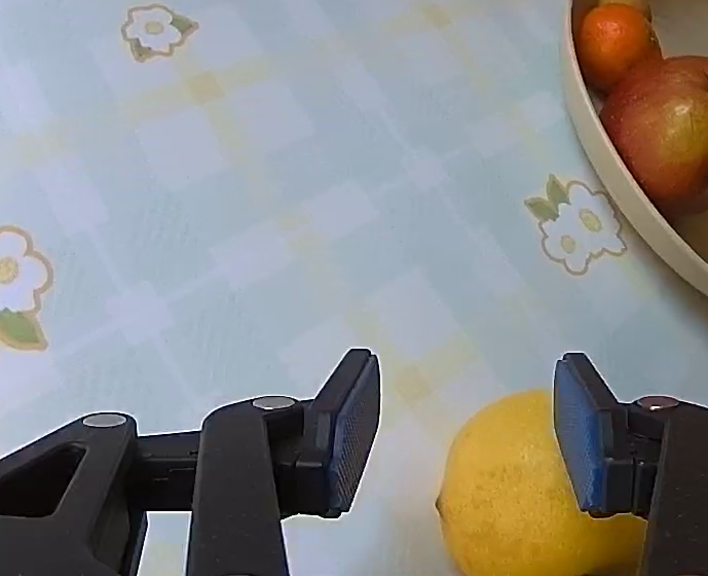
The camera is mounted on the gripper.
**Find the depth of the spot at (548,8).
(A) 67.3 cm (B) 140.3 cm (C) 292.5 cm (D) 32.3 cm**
(D)

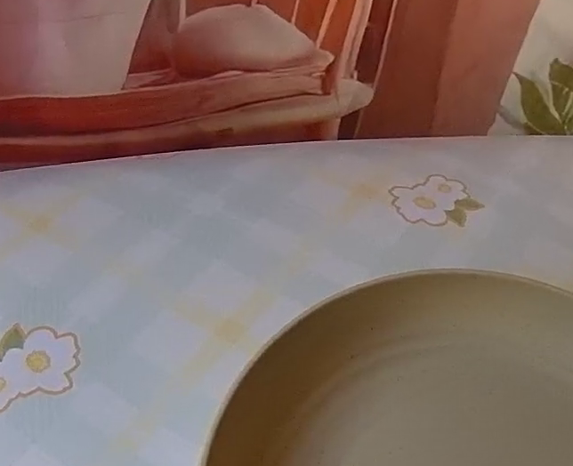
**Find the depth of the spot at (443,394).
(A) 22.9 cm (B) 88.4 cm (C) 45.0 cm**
(A)

